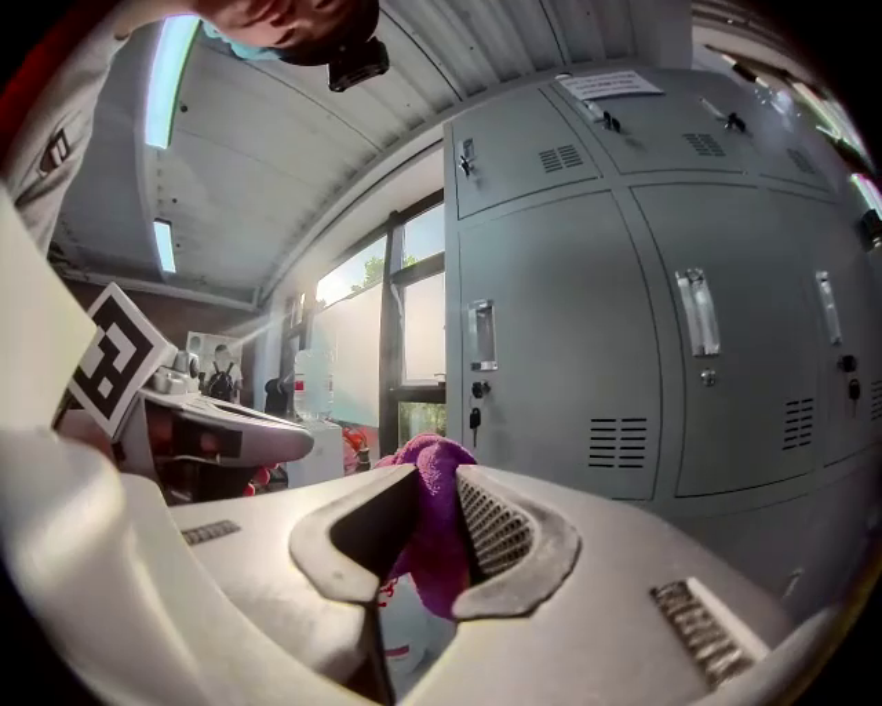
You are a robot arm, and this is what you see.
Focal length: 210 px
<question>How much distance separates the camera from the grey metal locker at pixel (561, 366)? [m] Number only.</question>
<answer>0.237</answer>
